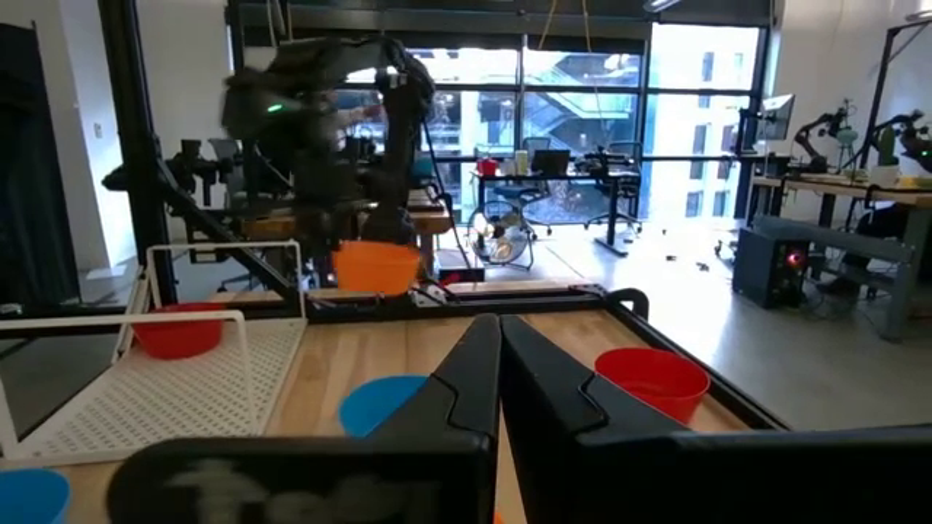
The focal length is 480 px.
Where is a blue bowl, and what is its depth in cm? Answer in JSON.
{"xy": [370, 405], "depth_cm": 47.8}
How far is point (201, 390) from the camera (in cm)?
55.8
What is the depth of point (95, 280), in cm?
355.6
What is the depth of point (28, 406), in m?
0.52
